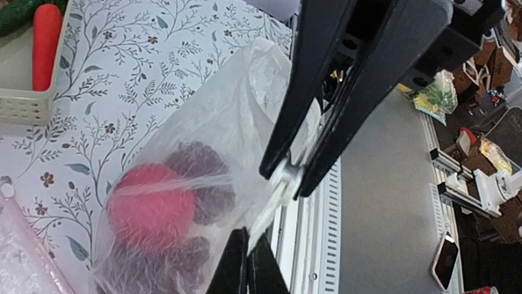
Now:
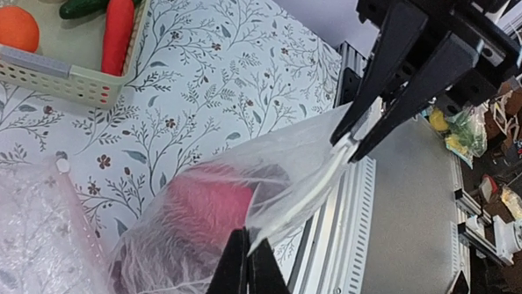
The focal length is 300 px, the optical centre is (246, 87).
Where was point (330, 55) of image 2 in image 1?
[279, 30]
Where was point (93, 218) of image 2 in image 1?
[45, 239]
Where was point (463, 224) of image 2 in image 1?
[443, 184]
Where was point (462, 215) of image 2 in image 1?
[441, 174]
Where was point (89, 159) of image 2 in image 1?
[32, 180]
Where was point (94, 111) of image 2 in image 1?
[32, 129]
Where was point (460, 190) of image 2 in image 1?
[436, 150]
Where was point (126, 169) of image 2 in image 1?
[71, 183]
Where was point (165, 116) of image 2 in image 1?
[104, 122]
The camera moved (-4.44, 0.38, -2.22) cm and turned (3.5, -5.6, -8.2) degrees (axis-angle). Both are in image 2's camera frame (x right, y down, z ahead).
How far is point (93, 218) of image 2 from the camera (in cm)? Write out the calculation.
Match in image 1: (45, 239)
Lens distortion: too large to triangulate
Depth ≈ 26.9 cm
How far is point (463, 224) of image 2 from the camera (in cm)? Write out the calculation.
Match in image 1: (443, 184)
Lens distortion: too large to triangulate
Depth ≈ 59.4 cm
